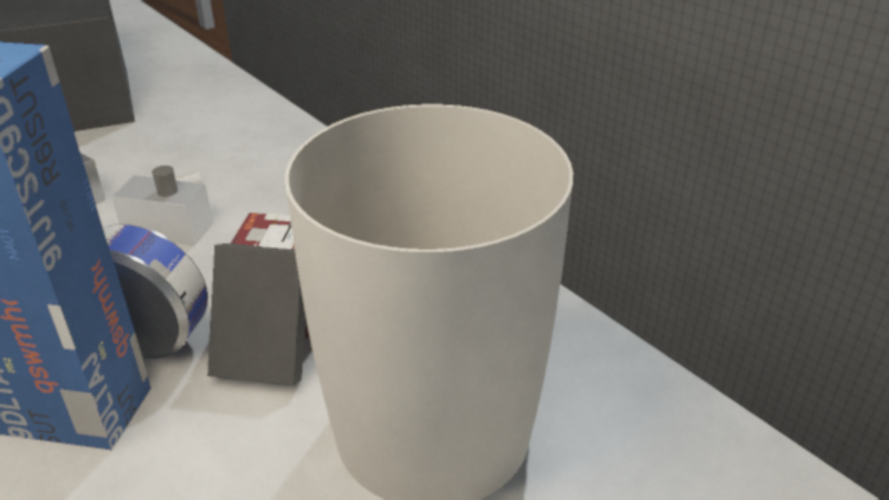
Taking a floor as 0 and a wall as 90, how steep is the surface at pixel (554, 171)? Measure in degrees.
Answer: 90
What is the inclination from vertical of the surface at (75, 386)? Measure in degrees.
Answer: 0
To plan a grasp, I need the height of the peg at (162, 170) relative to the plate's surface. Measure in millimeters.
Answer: 18
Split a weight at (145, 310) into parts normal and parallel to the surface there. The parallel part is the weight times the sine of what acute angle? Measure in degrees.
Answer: 90
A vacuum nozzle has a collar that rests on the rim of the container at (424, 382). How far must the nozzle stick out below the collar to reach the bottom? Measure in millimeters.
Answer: 171
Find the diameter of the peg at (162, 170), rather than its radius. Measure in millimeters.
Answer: 16
